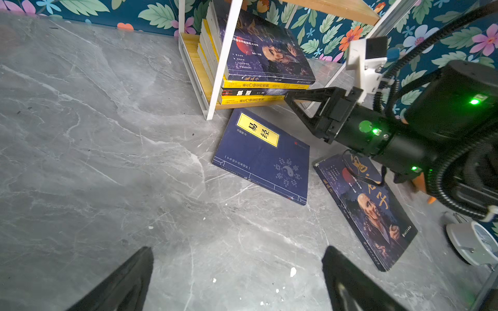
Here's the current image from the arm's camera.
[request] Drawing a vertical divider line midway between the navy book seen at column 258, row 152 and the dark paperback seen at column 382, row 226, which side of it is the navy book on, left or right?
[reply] Left
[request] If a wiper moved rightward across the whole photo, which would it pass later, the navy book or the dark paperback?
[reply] The dark paperback
